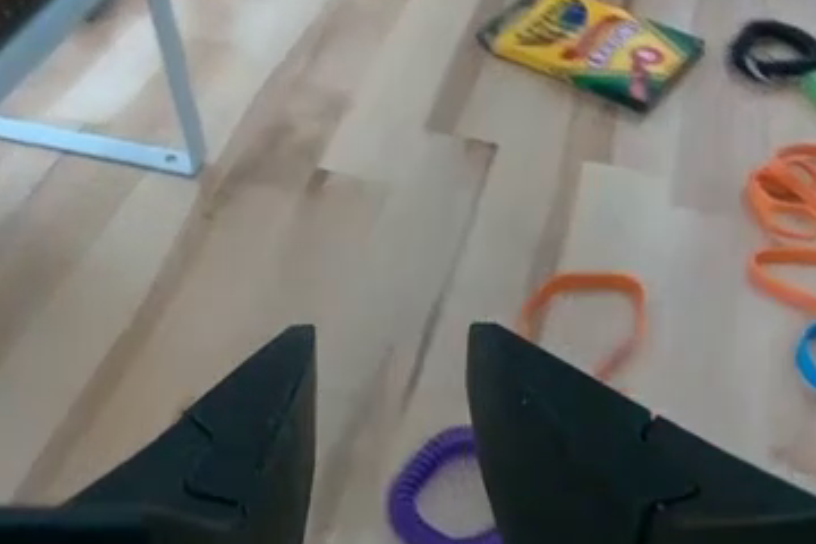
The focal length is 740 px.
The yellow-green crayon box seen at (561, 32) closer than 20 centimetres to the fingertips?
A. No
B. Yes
A. No

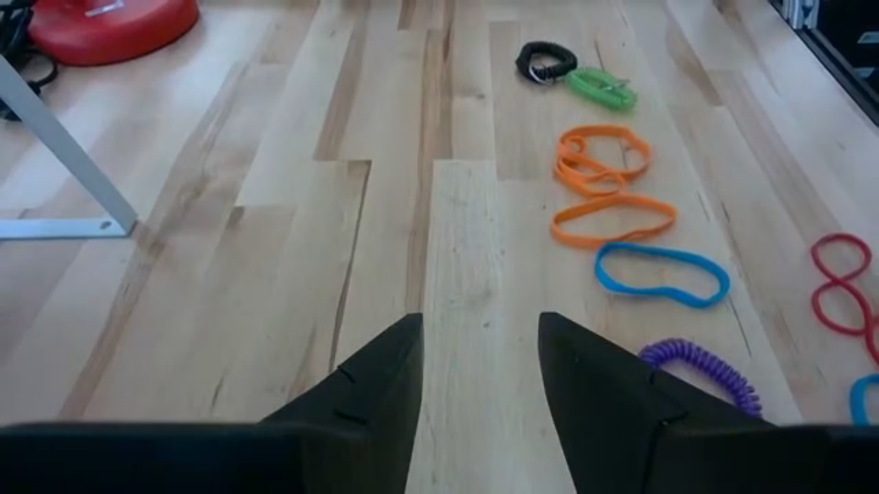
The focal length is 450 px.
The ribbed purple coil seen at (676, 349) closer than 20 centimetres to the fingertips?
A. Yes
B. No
A. Yes

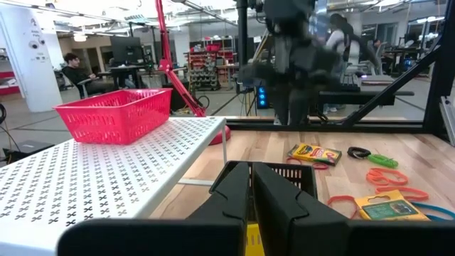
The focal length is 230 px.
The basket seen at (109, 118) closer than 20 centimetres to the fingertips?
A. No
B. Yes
A. No

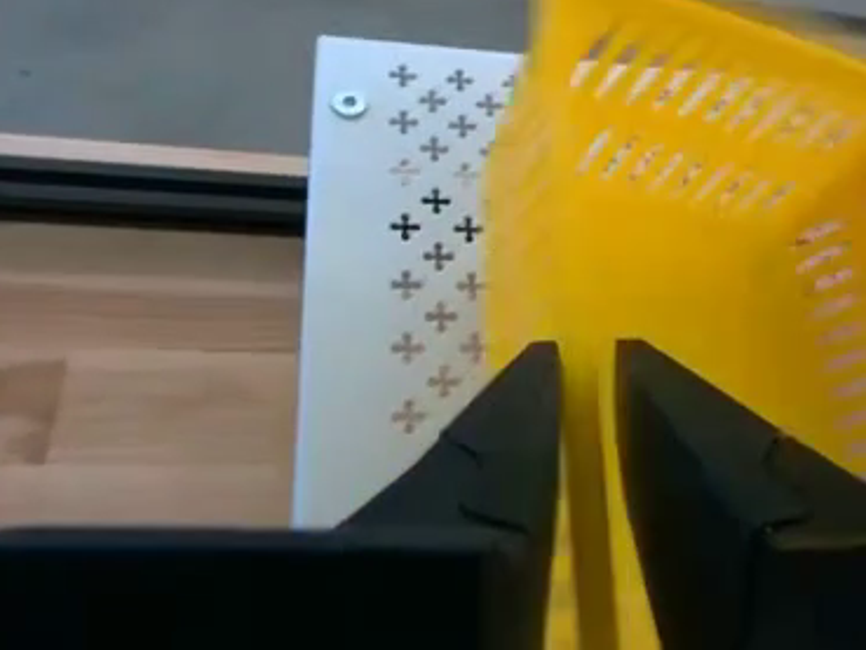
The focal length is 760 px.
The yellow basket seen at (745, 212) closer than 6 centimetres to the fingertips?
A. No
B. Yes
A. No

